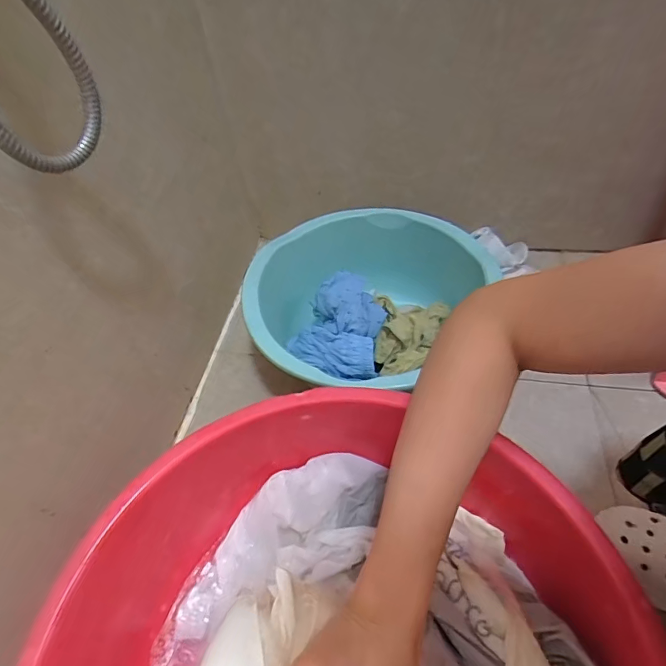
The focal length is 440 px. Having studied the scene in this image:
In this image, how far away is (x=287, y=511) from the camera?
0.531 m

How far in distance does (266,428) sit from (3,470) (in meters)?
0.245

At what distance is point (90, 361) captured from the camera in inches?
19.43

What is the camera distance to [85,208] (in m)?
0.476

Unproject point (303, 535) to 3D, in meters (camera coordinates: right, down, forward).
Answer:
(-0.036, 0.251, 0.546)

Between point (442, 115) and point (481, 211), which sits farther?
point (481, 211)

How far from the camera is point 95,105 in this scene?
0.371 m

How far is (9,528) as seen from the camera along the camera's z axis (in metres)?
0.410

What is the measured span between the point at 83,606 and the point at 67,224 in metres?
0.361

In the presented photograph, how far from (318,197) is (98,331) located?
0.538m

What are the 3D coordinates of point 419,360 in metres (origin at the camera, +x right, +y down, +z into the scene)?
(0.118, 0.037, 0.596)

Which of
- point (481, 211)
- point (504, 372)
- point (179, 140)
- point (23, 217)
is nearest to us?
point (504, 372)

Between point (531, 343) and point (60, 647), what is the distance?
0.442 meters

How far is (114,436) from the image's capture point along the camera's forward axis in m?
0.549

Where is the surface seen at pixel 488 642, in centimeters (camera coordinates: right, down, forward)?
(13.6, 27.0, 38.1)

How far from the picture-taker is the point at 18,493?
0.418 m

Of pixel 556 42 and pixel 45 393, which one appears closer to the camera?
pixel 45 393

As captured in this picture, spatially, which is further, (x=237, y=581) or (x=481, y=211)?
(x=481, y=211)

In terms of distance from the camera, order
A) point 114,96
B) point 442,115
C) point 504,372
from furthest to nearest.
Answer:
point 442,115 → point 114,96 → point 504,372

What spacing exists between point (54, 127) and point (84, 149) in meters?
0.089

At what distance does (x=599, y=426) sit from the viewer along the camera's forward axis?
0.628 metres

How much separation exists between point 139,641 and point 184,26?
808 millimetres

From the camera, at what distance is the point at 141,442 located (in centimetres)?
60.6
